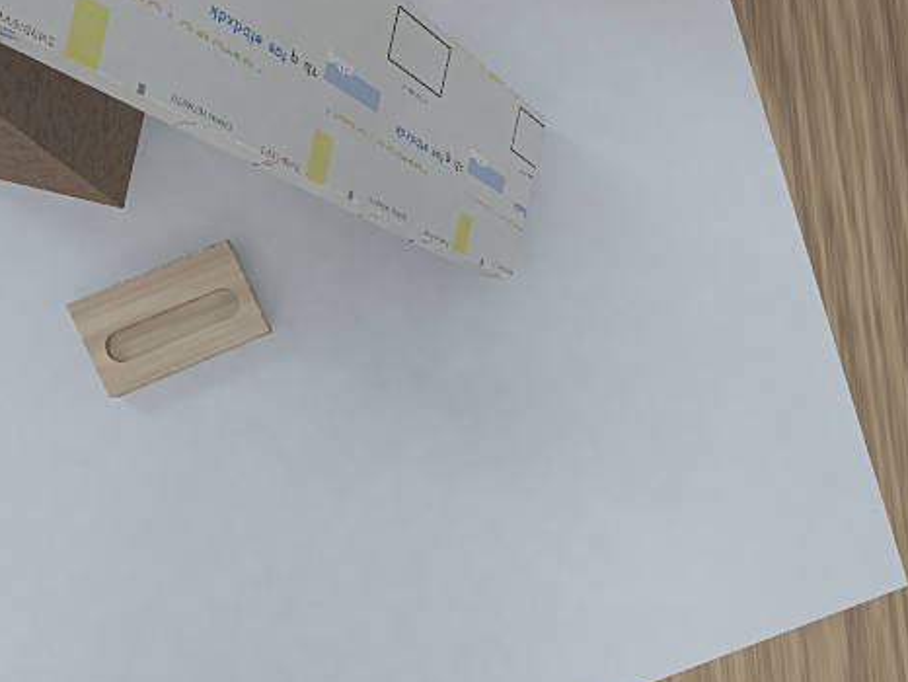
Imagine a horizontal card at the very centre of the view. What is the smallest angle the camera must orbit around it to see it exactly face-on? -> About 6 degrees.
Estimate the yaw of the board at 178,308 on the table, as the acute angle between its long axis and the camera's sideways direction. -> About 24 degrees.
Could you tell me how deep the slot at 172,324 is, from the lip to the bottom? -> About 0.5 centimeters.
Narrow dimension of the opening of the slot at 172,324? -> About 1.2 centimeters.
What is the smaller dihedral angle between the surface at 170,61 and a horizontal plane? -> About 49 degrees.
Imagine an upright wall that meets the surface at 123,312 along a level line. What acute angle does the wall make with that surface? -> About 89 degrees.
